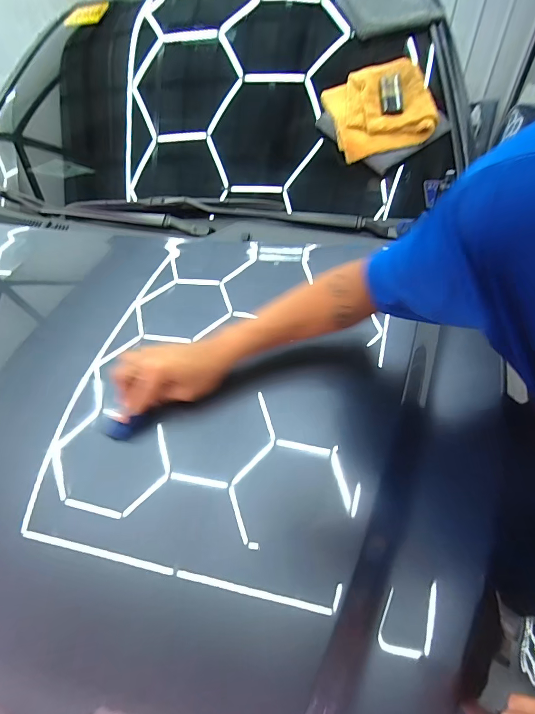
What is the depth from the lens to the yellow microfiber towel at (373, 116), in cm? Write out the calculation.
Opposite edges: (333, 130), (431, 94)
True size across the view ≈ 24.1 cm
Size in the image = √((431 − 333)² + (130 − 94)²) = 104 px
Focal length ≈ 340 px
Depth = focal length × true size / size in the image = 340 × 24.1 / 104 = 78.8 cm
